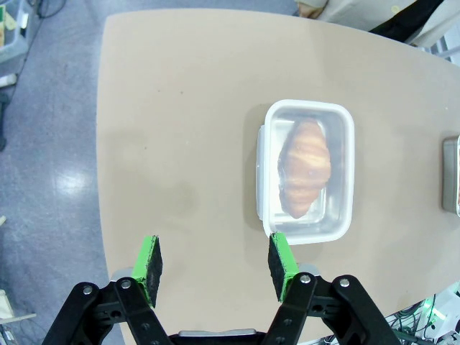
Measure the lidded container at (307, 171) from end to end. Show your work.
Physical span ≈ 20.8 cm
Edge pixels: (305, 100), (305, 243)
Apparent span = 243 - 100 = 143 px
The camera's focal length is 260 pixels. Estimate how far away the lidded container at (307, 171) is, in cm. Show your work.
Distance from the camera = focal length * physical span / apparent span = 260 * 20.8 / 143 = 37.8 cm
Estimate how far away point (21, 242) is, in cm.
112.5
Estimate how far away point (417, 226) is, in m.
0.440
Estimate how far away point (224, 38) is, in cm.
36.1
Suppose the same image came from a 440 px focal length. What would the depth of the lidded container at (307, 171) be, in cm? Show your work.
Distance from the camera = focal length * physical span / apparent span = 440 * 20.8 / 143 = 64.0 cm
